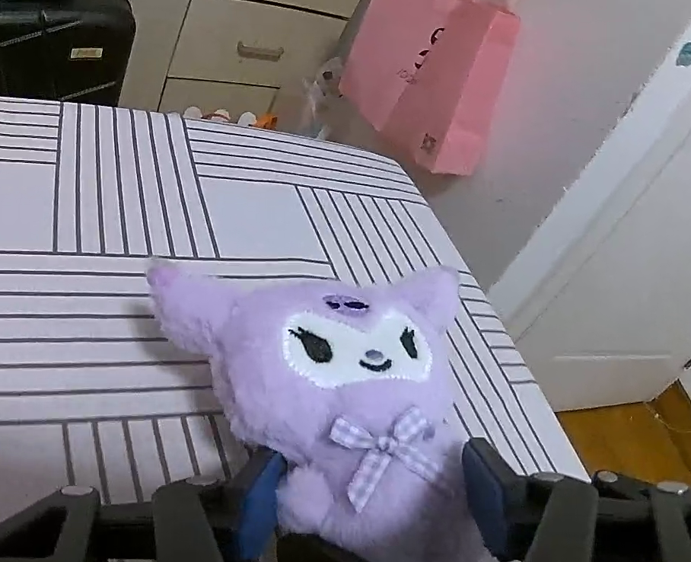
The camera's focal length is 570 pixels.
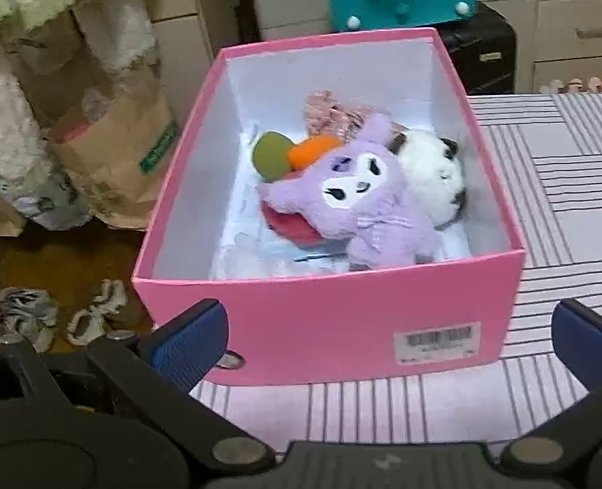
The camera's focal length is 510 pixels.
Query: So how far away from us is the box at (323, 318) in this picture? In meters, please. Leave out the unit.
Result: 0.256
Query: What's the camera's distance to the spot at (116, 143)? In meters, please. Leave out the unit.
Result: 1.067
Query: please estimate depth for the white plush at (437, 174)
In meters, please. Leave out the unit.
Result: 0.345
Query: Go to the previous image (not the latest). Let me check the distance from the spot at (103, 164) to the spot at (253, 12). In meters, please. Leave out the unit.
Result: 0.857
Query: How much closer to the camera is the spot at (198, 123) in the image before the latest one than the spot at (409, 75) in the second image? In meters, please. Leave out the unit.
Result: 0.141
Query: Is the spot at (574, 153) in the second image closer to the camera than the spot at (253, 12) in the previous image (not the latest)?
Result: Yep.
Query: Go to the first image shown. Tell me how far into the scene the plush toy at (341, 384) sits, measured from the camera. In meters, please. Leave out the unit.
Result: 0.143
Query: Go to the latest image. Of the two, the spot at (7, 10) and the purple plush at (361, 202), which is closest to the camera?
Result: purple plush at (361, 202)
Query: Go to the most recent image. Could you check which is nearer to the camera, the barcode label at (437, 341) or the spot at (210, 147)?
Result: barcode label at (437, 341)
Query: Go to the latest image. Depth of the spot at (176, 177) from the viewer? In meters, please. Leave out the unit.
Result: 0.322
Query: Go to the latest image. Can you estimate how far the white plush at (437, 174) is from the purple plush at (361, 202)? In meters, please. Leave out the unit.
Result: 0.065
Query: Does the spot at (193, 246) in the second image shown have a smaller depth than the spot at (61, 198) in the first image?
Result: Nope.
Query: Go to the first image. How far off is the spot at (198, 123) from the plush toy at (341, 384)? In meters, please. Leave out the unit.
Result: 0.211
